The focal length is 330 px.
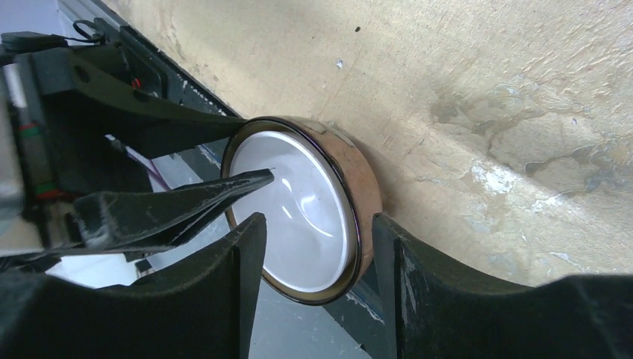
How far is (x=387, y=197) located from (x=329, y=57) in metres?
0.11

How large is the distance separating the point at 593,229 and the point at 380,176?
0.12 meters

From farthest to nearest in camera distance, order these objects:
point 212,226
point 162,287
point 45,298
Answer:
1. point 212,226
2. point 162,287
3. point 45,298

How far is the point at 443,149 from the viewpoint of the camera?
195mm

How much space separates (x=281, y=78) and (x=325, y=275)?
16.2 cm

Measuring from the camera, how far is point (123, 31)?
0.43 m

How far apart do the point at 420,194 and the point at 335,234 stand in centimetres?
6.5

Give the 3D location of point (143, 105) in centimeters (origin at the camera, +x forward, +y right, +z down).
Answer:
(16.9, -9.4, -4.2)

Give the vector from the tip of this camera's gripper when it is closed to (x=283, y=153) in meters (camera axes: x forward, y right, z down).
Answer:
(0.054, -0.023, -0.035)

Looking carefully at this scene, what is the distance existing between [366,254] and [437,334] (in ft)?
0.39

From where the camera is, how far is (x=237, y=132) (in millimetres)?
219

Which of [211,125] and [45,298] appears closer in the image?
[45,298]

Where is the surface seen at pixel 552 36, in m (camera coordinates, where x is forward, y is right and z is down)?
(0.143, 0.102, -0.066)

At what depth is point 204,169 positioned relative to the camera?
1.304 ft

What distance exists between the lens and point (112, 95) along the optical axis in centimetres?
15.3

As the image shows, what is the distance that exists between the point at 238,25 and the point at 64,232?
22.2 cm

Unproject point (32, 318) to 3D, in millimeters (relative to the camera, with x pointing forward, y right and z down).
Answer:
(33, -30, 14)

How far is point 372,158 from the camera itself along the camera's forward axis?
232 millimetres

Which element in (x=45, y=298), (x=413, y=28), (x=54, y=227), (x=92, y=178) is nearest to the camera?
(x=45, y=298)

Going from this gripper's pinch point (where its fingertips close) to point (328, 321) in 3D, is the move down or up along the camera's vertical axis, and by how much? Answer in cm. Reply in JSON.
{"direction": "down", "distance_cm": 12.1}

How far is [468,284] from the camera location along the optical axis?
0.07 metres

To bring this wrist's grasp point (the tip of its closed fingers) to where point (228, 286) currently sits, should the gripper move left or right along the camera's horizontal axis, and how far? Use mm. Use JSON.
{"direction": "left", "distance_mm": 24}

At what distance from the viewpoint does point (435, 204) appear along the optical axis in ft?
0.69

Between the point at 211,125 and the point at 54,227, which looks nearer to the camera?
the point at 54,227

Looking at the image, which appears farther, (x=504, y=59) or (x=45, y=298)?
(x=504, y=59)

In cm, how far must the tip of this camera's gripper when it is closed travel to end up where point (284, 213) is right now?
8.3

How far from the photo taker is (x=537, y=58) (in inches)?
5.87
